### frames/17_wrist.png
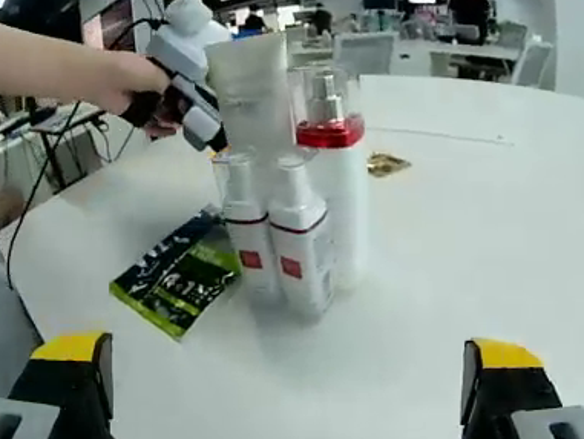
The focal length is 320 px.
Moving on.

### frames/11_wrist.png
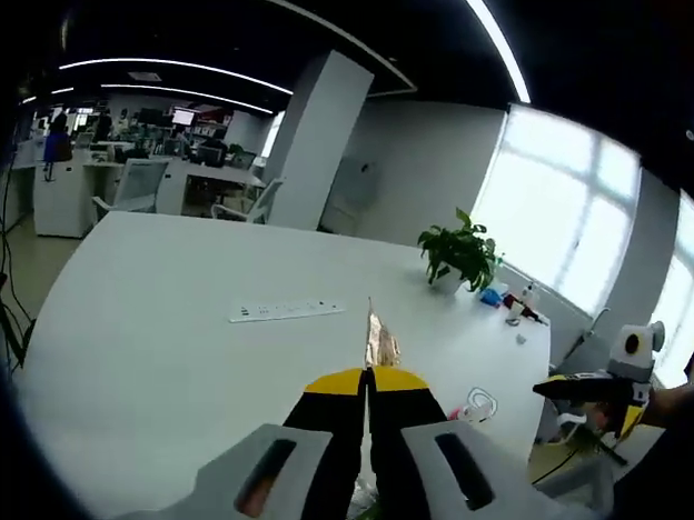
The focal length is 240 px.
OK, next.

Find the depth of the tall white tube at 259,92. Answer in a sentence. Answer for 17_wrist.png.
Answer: The tall white tube at 259,92 sits about 191 millimeters away.
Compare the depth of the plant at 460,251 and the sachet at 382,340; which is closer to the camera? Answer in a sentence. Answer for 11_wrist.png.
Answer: The closer one is the sachet.
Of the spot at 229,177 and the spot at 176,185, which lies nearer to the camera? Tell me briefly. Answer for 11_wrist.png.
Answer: The spot at 176,185.
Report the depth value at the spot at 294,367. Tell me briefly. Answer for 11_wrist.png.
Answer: Depth: 363 millimeters.
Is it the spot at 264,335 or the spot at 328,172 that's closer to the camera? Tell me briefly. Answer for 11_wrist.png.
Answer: the spot at 264,335
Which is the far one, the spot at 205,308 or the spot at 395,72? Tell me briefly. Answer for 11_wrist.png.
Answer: Looks like the spot at 395,72.
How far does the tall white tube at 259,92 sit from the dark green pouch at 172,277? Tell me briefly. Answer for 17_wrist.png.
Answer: About 184 millimeters, straight-line.
